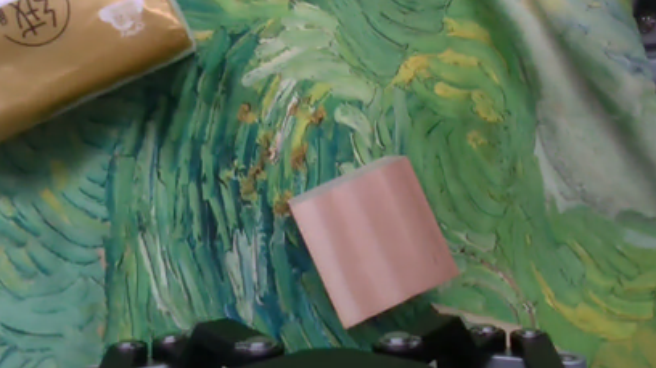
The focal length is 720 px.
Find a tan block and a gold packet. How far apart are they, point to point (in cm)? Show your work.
Tan block: at (365, 219), depth ≈ 33.0 cm
Gold packet: at (95, 31), depth ≈ 32.1 cm
Gap across the image ≈ 14.6 cm
Depth gap = 33.0 - 32.1 = 0.9 cm
Straight-line distance = √(gap across the image² + depth gap²) = √(14.6² + 0.9²) = 14.6 cm
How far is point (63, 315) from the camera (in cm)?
36.9
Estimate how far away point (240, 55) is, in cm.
38.3
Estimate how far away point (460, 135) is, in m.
0.40
